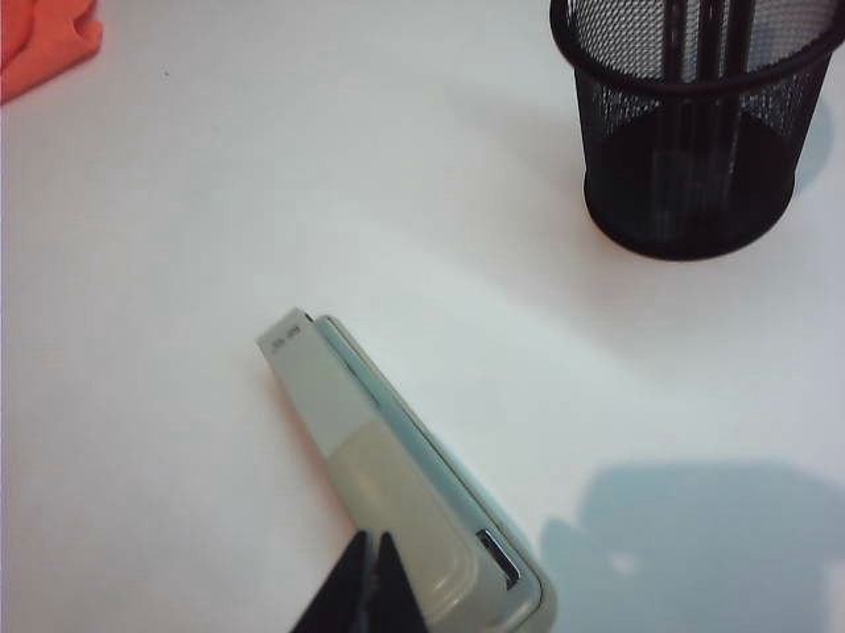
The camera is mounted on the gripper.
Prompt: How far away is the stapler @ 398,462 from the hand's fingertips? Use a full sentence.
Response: The stapler @ 398,462 is located 0.096 m from the end effector's fingertips.

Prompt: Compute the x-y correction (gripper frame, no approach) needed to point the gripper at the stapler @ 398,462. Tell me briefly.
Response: Shift 0.003 m left and 0.058 m down.

